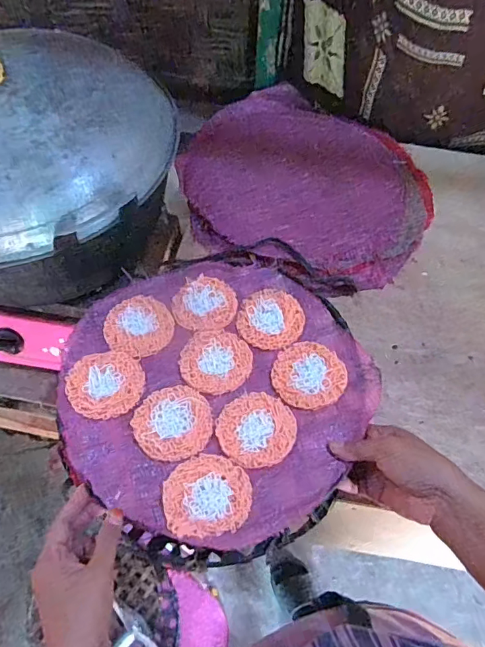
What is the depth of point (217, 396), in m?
0.49
